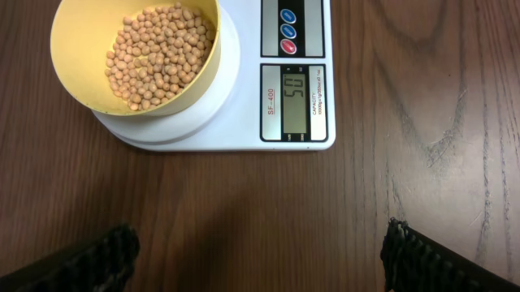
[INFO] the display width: 1.8 centimeters
